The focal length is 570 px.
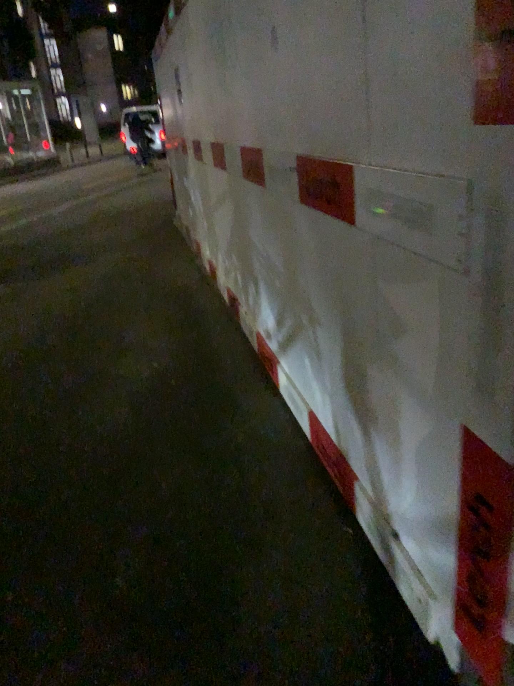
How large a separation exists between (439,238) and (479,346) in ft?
0.68

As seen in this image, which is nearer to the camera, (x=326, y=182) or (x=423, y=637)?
(x=423, y=637)

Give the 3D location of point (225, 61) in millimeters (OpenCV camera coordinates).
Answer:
(-149, -1317, 2762)

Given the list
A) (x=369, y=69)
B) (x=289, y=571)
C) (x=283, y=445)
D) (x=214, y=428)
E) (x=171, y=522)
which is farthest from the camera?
(x=214, y=428)

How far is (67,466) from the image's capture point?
2404 millimetres

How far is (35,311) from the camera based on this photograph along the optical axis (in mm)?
4609

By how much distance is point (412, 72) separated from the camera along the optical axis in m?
1.03

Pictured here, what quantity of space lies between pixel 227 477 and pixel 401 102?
1.53 metres

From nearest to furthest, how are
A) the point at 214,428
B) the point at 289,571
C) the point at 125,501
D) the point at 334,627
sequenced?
the point at 334,627, the point at 289,571, the point at 125,501, the point at 214,428

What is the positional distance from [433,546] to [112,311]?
351cm

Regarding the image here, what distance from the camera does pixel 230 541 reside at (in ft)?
6.11

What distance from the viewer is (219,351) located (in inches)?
133

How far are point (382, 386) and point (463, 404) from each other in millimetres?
468

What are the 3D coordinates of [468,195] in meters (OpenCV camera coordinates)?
(0.33, -0.22, 0.89)

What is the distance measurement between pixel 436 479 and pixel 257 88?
65.1 inches

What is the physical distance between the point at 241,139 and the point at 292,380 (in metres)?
1.16

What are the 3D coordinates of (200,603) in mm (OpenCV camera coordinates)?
(-157, 762, 1636)

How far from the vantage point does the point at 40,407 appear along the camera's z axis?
294cm

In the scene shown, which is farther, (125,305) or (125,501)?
(125,305)

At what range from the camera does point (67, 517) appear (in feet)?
6.81

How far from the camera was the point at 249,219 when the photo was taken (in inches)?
114

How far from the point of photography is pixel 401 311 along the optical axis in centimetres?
127

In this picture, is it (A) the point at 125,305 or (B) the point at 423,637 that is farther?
(A) the point at 125,305
